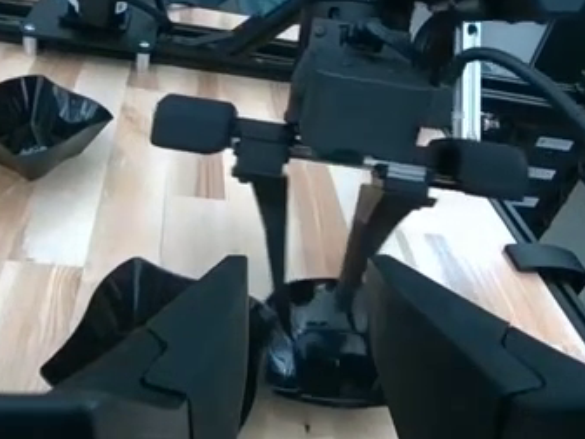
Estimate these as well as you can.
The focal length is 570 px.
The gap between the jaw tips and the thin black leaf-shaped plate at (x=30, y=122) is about thirty-six centimetres.
